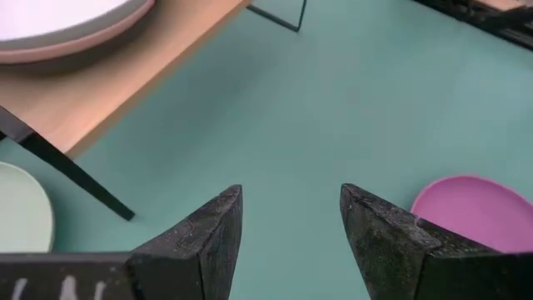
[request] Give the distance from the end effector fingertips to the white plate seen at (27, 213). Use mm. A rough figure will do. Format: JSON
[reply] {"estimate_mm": 330}
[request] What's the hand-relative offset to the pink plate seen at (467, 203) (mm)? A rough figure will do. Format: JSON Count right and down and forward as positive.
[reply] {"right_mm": 244, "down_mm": 123, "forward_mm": 204}
